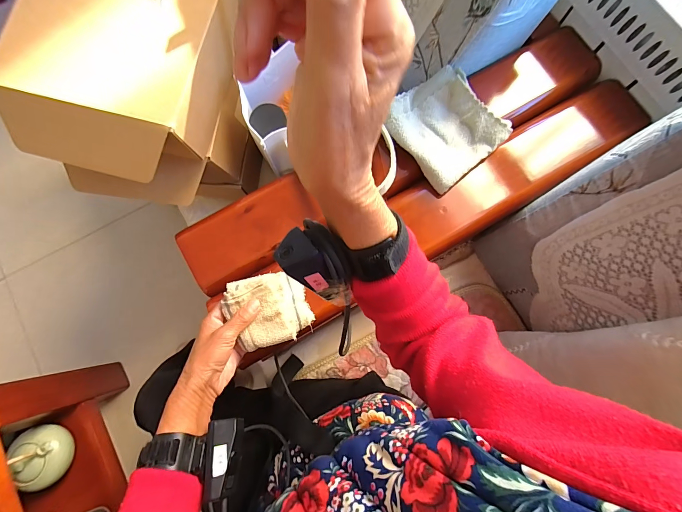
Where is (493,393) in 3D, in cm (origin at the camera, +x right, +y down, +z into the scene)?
(9.9, 8.9, 20.6)

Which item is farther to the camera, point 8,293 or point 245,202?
point 8,293

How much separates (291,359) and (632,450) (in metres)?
0.527

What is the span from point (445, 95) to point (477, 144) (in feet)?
0.292

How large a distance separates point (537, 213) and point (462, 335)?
0.307m

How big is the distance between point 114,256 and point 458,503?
4.238 ft

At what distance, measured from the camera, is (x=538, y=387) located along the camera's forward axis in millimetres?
197

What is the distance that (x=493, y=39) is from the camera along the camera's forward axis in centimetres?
47.2

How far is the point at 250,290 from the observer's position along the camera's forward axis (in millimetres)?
406

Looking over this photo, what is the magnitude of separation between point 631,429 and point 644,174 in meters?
0.331

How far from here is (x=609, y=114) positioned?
1.806ft

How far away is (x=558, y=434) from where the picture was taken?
181 mm

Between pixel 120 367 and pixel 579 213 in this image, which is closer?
pixel 579 213

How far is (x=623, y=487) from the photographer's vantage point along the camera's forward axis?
5.22 inches

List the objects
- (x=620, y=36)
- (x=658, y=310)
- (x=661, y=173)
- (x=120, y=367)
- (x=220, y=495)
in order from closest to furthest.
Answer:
(x=220, y=495)
(x=661, y=173)
(x=658, y=310)
(x=620, y=36)
(x=120, y=367)

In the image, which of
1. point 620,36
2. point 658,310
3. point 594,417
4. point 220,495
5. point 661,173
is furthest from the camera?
point 620,36

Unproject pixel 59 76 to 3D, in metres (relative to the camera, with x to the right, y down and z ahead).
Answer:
(-0.366, -0.233, 0.414)

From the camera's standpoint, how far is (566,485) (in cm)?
14.4

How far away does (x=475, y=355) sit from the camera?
0.771 ft

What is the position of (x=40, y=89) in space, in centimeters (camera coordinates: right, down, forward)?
(-38.2, -21.2, 40.5)

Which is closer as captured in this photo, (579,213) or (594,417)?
(594,417)

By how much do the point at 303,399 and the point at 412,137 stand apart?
449 mm

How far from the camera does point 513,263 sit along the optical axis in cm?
53.7
